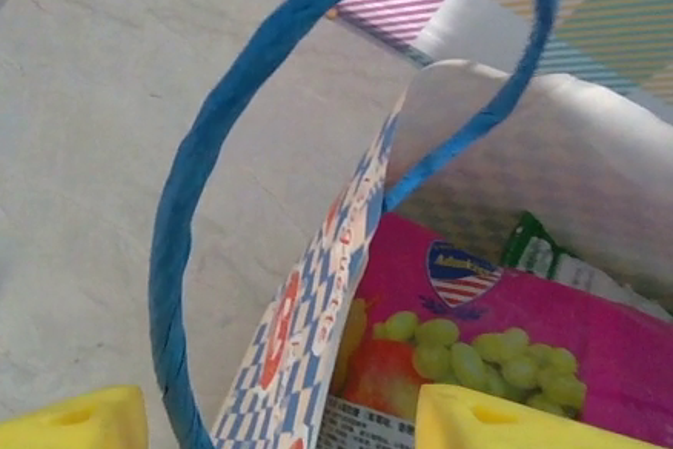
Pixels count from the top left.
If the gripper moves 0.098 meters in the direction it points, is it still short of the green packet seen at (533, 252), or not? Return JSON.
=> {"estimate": true}
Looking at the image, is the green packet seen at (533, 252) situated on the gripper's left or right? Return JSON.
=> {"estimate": "right"}
